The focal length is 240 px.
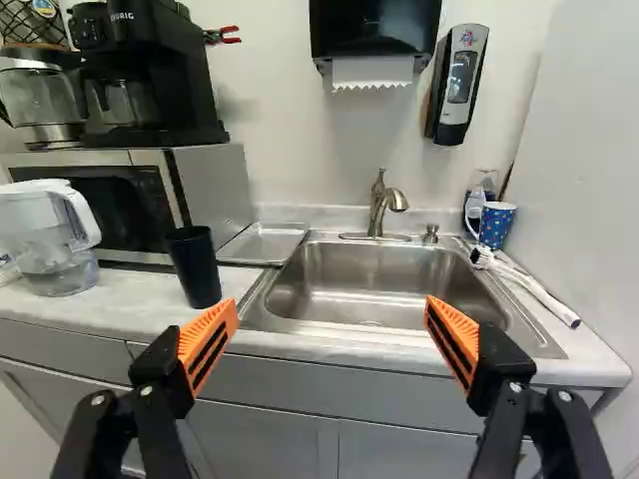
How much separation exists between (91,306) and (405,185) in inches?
35.58

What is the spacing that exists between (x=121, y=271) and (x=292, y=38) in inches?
31.39

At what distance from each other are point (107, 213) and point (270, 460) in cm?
69.3

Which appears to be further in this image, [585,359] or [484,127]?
[484,127]

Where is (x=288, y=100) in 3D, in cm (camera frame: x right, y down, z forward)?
(-12.6, -47.6, 74.9)

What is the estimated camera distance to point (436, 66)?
627mm

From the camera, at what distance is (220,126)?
66.8cm

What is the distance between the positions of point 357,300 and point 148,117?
29.99 inches

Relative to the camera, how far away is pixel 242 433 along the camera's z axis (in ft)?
1.67

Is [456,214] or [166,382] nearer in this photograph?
[166,382]

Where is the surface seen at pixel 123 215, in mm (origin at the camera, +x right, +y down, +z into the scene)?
(-489, -84, 561)

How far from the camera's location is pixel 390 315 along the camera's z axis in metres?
0.72

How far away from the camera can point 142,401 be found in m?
0.10

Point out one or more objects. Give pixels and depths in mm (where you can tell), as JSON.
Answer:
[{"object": "dark cup", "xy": [194, 268], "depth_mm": 440}, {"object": "blue patterned cup", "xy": [496, 224], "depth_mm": 657}, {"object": "water pitcher", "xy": [51, 240]}, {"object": "steel sink", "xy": [369, 284], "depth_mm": 788}, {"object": "white brush", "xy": [524, 284], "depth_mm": 528}, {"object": "microwave", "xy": [110, 194], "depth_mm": 543}]

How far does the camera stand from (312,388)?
431mm

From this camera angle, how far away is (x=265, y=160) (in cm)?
84.1

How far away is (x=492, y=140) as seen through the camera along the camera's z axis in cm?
70.3

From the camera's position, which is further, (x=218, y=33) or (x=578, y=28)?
(x=218, y=33)
